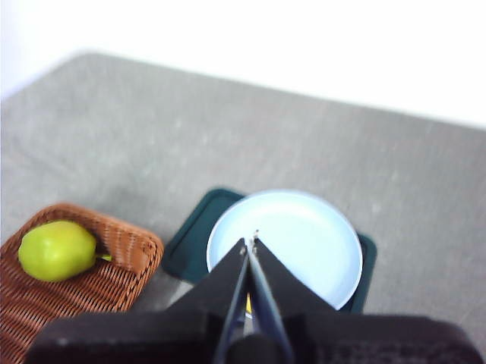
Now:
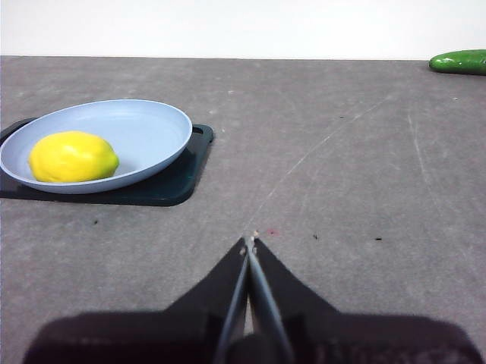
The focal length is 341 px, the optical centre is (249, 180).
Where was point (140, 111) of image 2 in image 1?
[311, 209]
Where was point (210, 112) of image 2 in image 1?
[374, 208]
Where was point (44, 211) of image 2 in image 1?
hidden
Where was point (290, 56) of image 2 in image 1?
[467, 123]
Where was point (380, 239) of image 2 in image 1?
out of view
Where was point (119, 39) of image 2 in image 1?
[289, 76]
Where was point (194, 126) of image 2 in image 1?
[359, 235]
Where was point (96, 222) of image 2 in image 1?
hidden
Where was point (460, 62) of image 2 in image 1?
out of view
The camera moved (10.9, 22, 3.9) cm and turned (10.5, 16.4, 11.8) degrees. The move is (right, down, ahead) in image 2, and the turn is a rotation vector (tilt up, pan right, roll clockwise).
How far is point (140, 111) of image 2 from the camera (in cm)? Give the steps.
Match in image 1: (311, 209)
Lens distortion: small
Without the rotation = (311, 209) rotated by (-10.5, -16.4, -11.8) degrees = (225, 269)
Shift in y = 269 - 111 = 158 px
Pixels from centre = 269 - 180 = 89 px
Depth = (focal length × move down - pixels from centre × move ahead) / shift = (341 × 22 - 89 × 3.9) / 158 = (7502 - 347.1) / 158 = 7154.9 / 158 = 45.3 cm
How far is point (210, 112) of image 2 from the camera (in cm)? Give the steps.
Match in image 1: (374, 208)
Lens distortion: small
Without the rotation = (374, 208) rotated by (-10.5, -16.4, -11.8) degrees = (283, 253)
Shift in y = 253 - 112 = 141 px
Pixels from centre = 253 - 180 = 73 px
Depth = (focal length × move down - pixels from centre × move ahead) / shift = (341 × 22 - 73 × 3.9) / 141 = (7502 - 284.7) / 141 = 7217.3 / 141 = 51.2 cm
